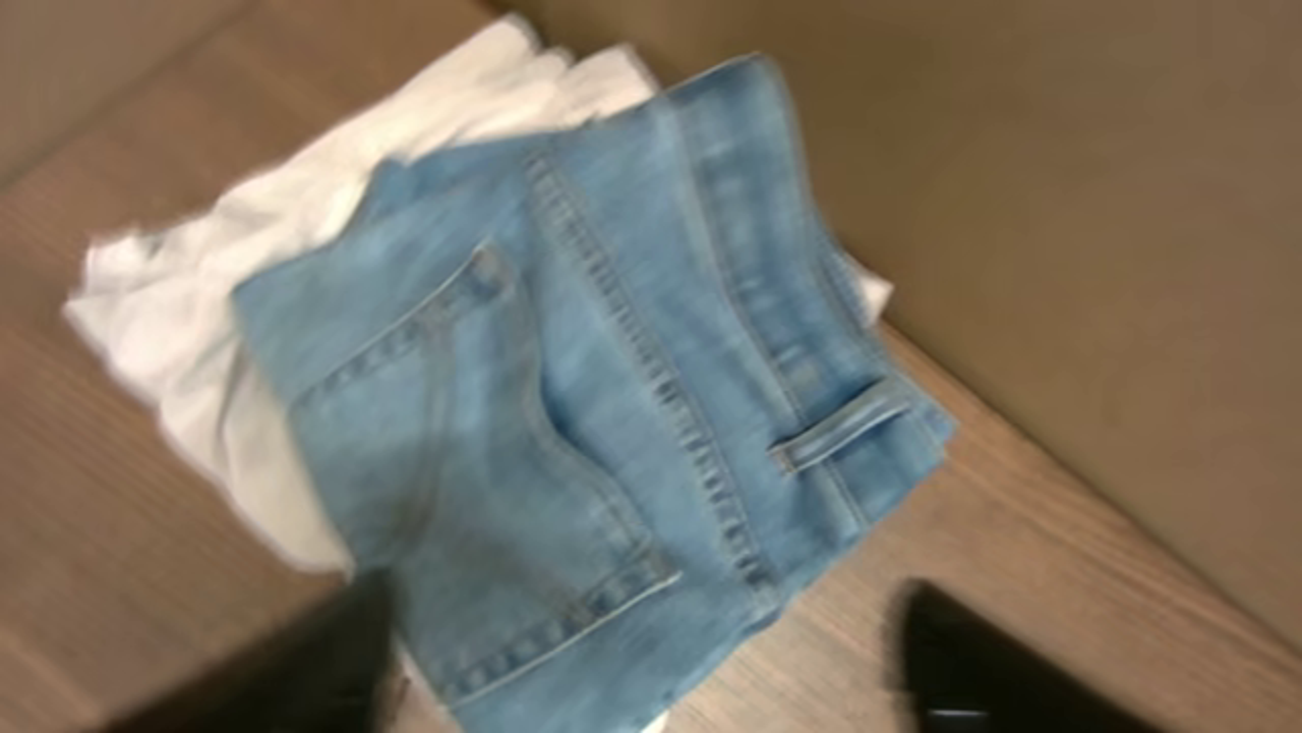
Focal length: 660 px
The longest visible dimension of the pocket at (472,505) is 5.0 inches.
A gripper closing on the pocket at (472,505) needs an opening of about 3.1 inches.
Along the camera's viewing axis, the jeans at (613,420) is 9.4 inches out.
